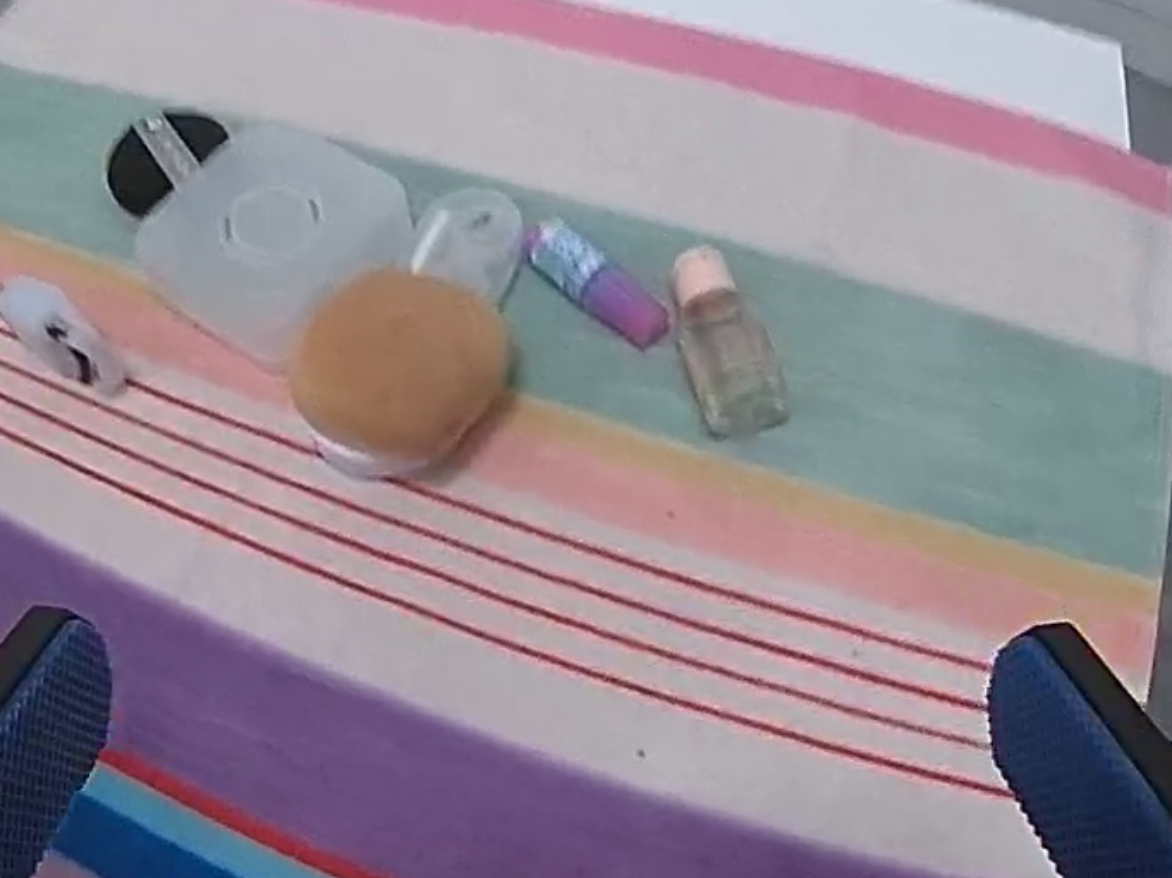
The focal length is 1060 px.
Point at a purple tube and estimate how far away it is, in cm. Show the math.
Pixel: (600, 287)
Opposite edges: (533, 231), (660, 340)
Span in pixels = sqrt((660 - 533)**2 + (340 - 231)**2) = 167 px
Physical span ~ 5.8 cm
Depth = focal length * physical span / span in pixels = 1060 * 5.8 / 167 = 36.8 cm
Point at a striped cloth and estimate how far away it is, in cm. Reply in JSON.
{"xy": [540, 717], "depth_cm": 28.7}
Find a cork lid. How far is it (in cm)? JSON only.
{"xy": [402, 356], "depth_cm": 32.2}
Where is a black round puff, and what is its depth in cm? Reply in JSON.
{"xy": [148, 162], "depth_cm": 40.1}
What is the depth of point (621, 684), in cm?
29.2
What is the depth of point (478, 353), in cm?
32.2
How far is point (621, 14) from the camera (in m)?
0.46
